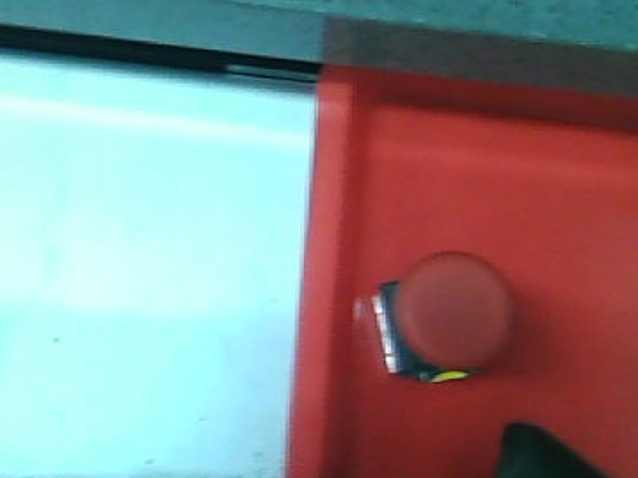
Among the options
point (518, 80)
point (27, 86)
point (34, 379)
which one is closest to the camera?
point (518, 80)

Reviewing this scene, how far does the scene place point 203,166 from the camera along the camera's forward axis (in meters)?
0.361

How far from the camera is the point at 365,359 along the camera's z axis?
1.140 feet

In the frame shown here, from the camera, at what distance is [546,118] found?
369mm

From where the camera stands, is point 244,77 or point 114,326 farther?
point 244,77

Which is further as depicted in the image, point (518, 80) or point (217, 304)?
point (217, 304)

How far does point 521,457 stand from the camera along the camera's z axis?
105 mm

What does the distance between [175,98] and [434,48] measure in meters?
0.122

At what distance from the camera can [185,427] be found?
1.113 ft

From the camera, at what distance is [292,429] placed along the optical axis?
313 mm

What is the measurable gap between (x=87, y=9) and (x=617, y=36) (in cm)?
16.9

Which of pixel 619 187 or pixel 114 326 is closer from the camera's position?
pixel 114 326

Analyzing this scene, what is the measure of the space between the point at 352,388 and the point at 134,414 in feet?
0.284

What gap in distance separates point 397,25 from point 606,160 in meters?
0.137

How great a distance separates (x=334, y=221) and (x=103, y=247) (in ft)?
0.317

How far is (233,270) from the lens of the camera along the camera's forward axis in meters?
0.353

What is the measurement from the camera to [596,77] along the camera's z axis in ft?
1.003

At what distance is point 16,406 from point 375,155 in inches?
6.94

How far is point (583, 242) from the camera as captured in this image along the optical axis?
1.204 feet

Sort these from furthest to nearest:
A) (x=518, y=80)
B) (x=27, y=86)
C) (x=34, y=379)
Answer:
1. (x=27, y=86)
2. (x=34, y=379)
3. (x=518, y=80)

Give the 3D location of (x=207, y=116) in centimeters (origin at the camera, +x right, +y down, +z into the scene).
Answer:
(-4.7, -5.1, 36.5)

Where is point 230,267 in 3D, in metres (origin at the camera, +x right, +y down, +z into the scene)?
(-0.036, 0.012, 0.354)

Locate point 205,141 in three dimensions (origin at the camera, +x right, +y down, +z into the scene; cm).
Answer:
(-4.7, -4.1, 36.3)
